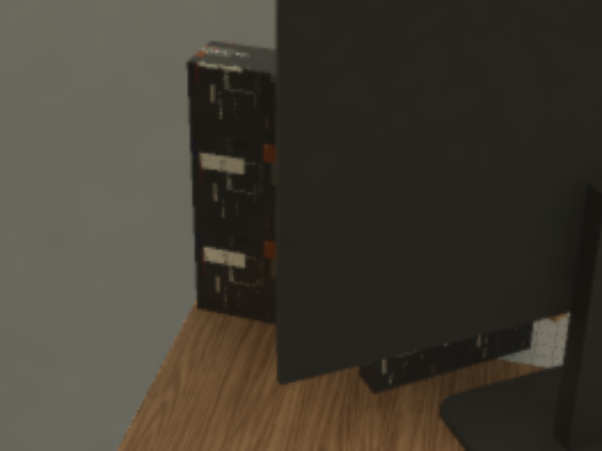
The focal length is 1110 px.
**So how far is the monitor at (x=573, y=133) from point (x=525, y=333) (mm)?**
340

**So how far is point (x=458, y=362) from point (x=197, y=271) (mm)?**
299

**So how far is point (x=465, y=404) from point (x=234, y=344) (mm)?**
257

**So how far is point (x=168, y=301) from point (x=168, y=291) (mm)?**
42

**Is it the case that the monitor at (x=573, y=133) is closer to the camera than point (x=458, y=362)? (Y/N)**
Y

**Compare the depth of point (x=168, y=301) and point (x=465, y=404). Which is farther?**
point (x=168, y=301)

**Tell me the distance from the camera to point (x=197, y=271). (in mm)**
1227

**I want to know how far point (x=525, y=333) is from the camera. (in mm)**
1176

